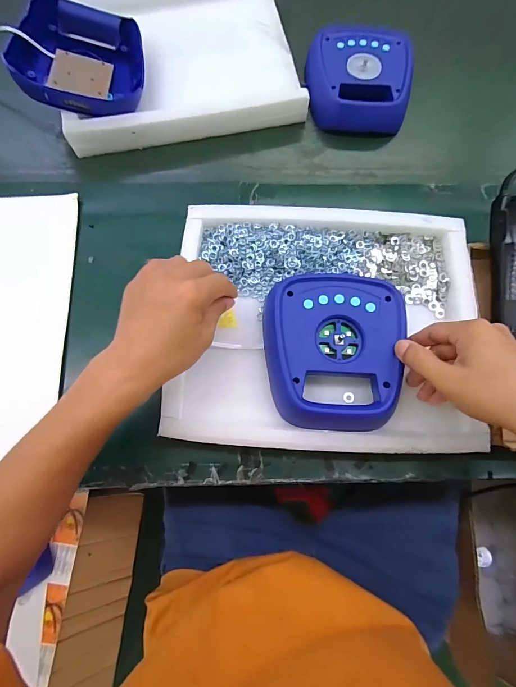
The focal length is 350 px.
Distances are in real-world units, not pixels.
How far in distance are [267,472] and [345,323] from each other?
193 millimetres

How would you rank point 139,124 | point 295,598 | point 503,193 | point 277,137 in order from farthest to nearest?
point 277,137 > point 139,124 > point 503,193 > point 295,598

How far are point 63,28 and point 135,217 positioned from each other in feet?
0.947

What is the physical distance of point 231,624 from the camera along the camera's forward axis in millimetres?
343

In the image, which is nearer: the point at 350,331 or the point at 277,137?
the point at 350,331

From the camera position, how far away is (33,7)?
0.477 metres

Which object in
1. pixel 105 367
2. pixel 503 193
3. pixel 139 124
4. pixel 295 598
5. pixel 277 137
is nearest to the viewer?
pixel 105 367

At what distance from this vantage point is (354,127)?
541mm

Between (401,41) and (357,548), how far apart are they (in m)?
0.786

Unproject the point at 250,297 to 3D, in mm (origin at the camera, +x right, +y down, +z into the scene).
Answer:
(-9, -58, 436)

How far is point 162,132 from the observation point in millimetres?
503

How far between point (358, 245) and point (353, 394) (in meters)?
0.192

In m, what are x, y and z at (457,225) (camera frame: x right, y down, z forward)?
(0.253, -0.150, 0.441)

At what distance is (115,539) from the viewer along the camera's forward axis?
80.1 centimetres

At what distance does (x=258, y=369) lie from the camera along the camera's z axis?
40.8 centimetres

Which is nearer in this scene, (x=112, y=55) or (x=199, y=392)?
(x=199, y=392)

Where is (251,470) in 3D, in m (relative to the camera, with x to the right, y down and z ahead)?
(-0.007, 0.146, 0.398)

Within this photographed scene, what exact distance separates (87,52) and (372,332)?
22.35 inches

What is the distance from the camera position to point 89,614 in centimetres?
74.1

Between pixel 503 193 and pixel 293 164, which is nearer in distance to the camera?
pixel 503 193

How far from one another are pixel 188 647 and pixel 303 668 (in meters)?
0.104

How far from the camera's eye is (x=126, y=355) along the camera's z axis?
0.308 m

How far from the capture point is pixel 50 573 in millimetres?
732
